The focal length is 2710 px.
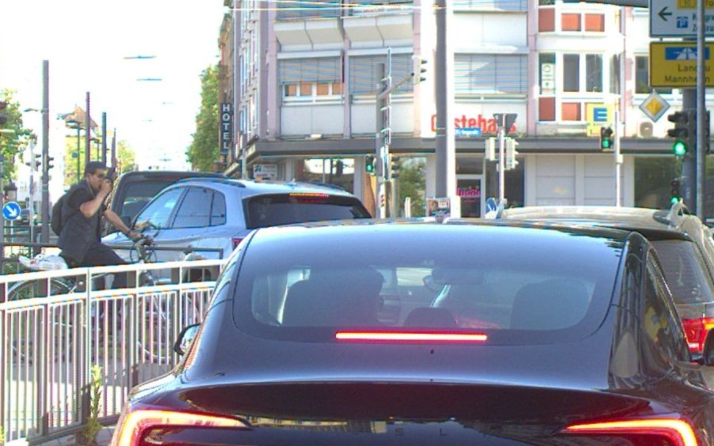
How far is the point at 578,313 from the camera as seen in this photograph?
7.52 m

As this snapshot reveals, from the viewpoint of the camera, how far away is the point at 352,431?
690cm

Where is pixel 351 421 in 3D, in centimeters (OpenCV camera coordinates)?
(-1, 50, 691)

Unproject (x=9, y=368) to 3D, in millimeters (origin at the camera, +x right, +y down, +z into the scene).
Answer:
(-1652, 690, 12873)

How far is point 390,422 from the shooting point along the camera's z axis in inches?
272

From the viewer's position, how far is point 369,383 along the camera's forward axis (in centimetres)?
687

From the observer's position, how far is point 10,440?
12.9 meters

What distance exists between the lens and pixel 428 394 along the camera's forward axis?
22.6ft

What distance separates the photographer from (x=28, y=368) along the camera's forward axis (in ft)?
43.0

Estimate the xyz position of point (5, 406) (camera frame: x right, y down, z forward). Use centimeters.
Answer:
(-168, 87, 1293)

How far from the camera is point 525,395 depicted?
6.86 metres

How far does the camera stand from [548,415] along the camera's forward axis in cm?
688
